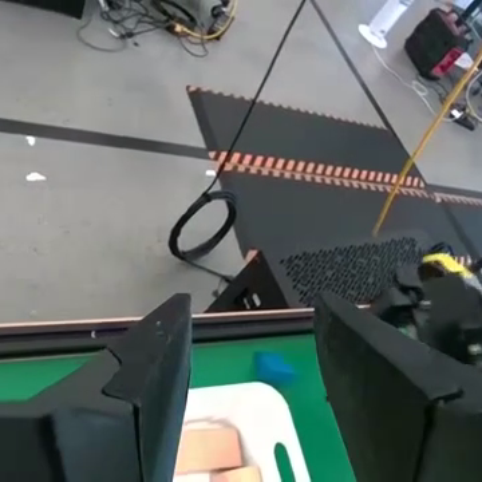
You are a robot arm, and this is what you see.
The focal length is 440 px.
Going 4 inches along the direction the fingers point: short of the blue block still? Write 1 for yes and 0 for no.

1

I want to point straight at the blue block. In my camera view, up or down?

down

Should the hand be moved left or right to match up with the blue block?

right

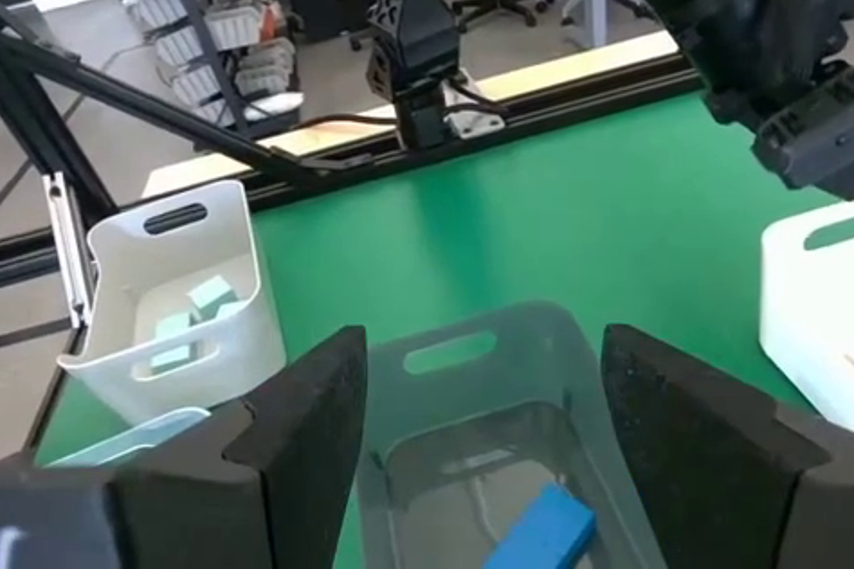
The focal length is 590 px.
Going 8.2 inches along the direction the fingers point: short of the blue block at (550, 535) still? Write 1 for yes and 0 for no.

0

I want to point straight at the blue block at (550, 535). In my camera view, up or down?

down

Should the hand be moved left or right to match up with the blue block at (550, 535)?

right

